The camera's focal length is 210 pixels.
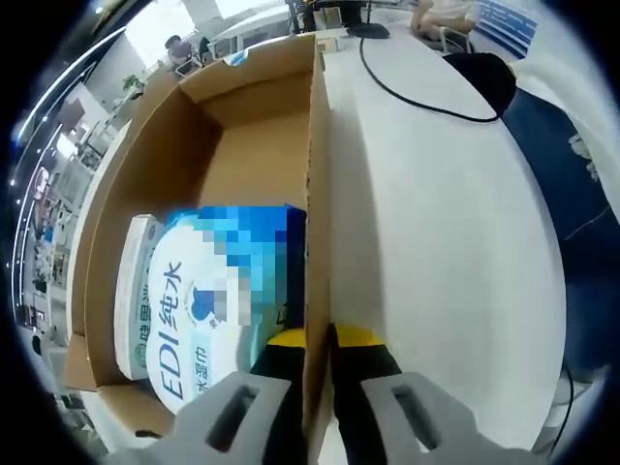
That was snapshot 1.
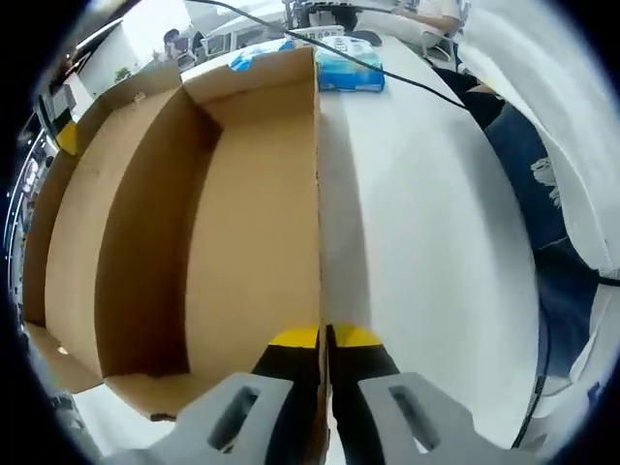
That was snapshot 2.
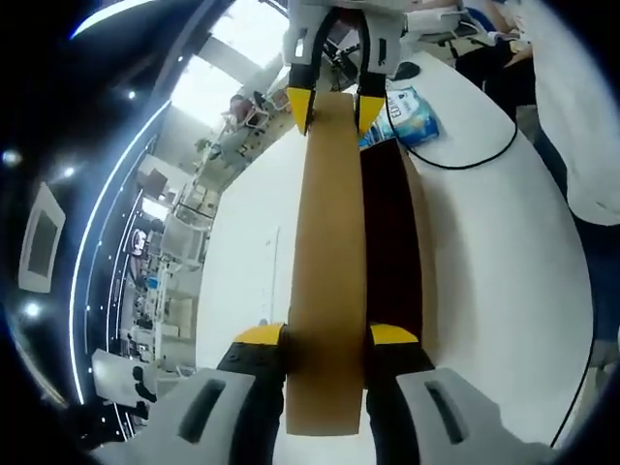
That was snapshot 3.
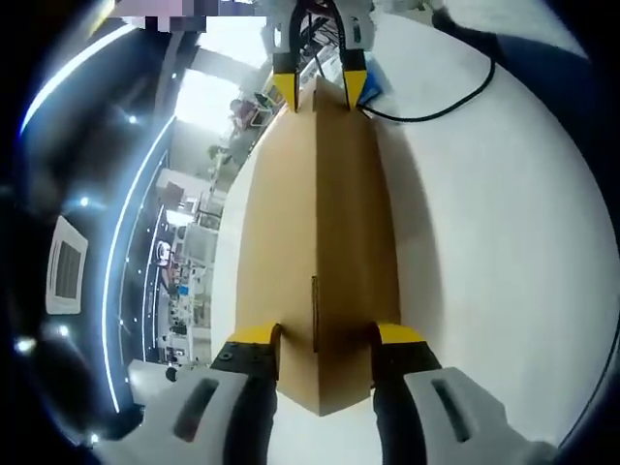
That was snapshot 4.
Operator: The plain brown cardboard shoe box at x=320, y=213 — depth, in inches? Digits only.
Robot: 4.9
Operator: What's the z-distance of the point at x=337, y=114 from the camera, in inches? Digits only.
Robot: 6.9
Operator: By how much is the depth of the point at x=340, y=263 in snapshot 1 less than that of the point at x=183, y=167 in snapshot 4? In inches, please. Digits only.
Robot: 179.2
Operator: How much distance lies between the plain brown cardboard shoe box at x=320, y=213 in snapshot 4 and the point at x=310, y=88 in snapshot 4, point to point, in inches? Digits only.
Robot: 6.3
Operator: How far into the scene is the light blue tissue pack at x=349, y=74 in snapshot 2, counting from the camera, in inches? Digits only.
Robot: 7.8
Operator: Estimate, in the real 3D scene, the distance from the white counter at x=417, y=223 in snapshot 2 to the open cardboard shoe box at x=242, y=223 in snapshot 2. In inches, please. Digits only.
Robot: 6.0
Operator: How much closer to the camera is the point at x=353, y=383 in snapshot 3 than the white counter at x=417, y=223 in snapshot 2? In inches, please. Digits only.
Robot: 3.0
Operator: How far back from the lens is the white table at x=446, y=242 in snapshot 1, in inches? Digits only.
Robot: 5.0
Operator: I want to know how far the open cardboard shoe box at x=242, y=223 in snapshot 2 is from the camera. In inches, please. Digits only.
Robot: 6.7
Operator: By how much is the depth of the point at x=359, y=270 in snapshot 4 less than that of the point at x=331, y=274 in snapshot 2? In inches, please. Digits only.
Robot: 0.9
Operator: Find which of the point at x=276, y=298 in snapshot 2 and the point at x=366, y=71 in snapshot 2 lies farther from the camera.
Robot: point at x=366, y=71 in snapshot 2
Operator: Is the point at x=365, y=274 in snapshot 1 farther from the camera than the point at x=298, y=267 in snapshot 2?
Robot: no
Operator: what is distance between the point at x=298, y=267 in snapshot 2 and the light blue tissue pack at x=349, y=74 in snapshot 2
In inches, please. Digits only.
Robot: 9.5
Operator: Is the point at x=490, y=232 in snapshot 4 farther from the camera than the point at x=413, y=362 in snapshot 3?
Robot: yes
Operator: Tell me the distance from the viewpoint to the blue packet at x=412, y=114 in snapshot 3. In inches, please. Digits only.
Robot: 10.8
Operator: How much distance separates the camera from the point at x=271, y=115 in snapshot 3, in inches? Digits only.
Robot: 119.6
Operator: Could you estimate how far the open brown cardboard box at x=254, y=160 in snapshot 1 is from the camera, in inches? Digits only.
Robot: 7.1
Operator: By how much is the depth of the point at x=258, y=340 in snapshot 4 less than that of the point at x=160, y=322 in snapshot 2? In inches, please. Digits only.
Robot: 1.6
